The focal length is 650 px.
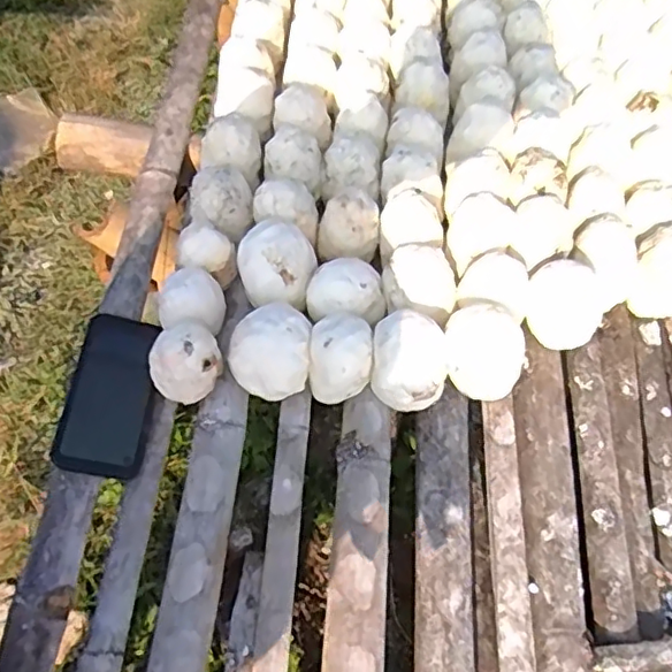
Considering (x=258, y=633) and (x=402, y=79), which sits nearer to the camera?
(x=258, y=633)

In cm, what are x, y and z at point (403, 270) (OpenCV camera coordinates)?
(6.9, -6.7, 67.4)

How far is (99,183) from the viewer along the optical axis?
5.637 feet

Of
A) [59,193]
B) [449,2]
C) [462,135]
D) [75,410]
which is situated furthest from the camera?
[59,193]

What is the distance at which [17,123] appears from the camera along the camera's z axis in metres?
1.77

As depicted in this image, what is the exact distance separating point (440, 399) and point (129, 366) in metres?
0.32

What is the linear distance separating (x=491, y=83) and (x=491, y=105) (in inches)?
2.26

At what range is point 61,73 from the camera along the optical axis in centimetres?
182.7

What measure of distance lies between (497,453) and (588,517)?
0.11 m

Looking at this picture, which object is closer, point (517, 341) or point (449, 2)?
point (517, 341)

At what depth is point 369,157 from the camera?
0.76m

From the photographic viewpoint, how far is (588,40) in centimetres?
96.1

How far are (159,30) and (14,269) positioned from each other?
2.798 feet

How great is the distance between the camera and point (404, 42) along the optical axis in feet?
2.91

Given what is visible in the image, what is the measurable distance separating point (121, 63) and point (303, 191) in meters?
1.44

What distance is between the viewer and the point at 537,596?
0.60m

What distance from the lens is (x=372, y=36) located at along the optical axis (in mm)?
888

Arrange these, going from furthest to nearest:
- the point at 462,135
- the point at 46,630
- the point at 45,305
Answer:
1. the point at 45,305
2. the point at 462,135
3. the point at 46,630

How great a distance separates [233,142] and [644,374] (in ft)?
1.78

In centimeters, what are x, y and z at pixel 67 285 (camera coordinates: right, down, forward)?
(-64.9, -12.1, 157.9)

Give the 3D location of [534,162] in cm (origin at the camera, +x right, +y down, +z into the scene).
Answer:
(22.4, -19.6, 73.9)

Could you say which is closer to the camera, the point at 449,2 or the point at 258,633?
the point at 258,633

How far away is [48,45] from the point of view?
5.959ft
